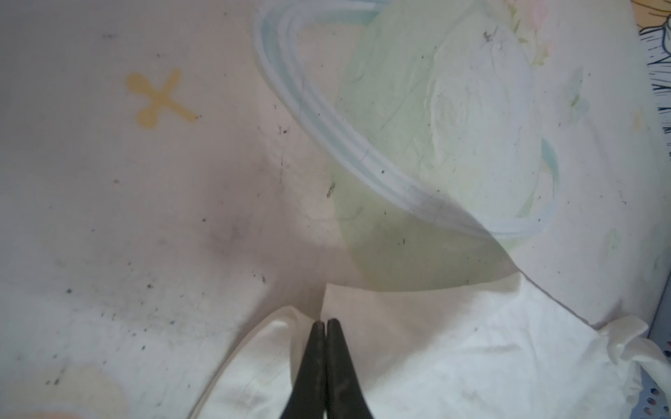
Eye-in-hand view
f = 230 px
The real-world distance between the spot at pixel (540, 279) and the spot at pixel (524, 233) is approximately 2.2 in.
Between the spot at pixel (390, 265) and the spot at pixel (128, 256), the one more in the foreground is the spot at pixel (128, 256).
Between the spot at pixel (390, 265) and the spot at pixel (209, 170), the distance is 4.4 in.
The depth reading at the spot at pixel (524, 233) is 8.0 in.
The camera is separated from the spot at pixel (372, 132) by 5.1 in.
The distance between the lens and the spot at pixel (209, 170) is 3.9 in.
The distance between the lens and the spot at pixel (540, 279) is 8.7 in.
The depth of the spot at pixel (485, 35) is 6.2 in.
